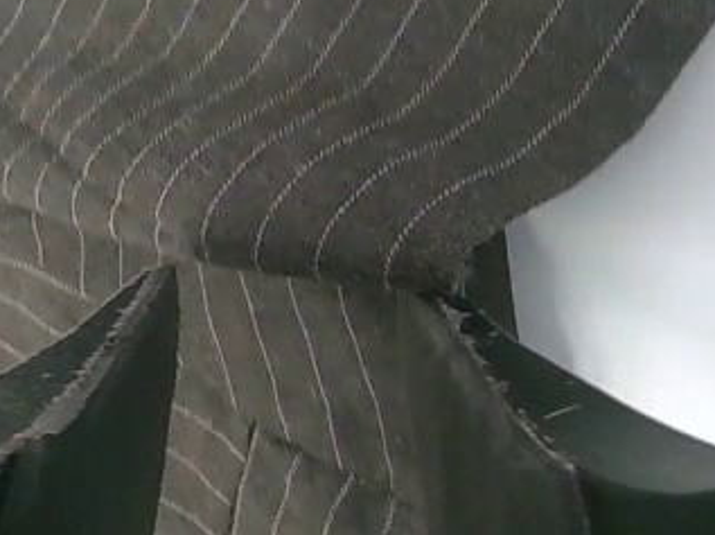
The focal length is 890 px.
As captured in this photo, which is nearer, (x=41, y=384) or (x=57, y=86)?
(x=41, y=384)

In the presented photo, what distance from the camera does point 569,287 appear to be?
0.575ft

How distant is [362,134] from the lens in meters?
0.170

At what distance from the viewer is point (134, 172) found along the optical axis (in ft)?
0.614

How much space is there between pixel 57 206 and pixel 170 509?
78 mm

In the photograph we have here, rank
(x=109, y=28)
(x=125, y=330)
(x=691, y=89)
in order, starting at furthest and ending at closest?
1. (x=109, y=28)
2. (x=691, y=89)
3. (x=125, y=330)

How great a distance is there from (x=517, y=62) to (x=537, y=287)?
0.045 m

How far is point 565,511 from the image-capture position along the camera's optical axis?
0.064 metres

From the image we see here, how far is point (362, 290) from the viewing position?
172 mm

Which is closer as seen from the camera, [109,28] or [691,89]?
[691,89]

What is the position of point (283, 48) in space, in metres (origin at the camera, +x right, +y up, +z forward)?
(-0.016, 0.046, 0.180)

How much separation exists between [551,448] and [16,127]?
0.575 ft

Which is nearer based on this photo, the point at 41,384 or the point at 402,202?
the point at 41,384

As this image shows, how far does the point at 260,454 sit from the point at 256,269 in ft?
0.149

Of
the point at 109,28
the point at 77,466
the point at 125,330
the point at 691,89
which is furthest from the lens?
the point at 109,28

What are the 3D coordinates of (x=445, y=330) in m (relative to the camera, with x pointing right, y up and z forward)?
(0.011, -0.008, 0.115)

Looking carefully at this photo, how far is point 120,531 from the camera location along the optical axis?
0.105m

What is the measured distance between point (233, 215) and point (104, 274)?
51mm

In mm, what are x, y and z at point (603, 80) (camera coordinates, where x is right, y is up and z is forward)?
(42, 33, 154)

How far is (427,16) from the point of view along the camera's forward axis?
6.48 inches

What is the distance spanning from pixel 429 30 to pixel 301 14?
29 millimetres

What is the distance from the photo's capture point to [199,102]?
7.39 inches

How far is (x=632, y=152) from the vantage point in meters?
0.165
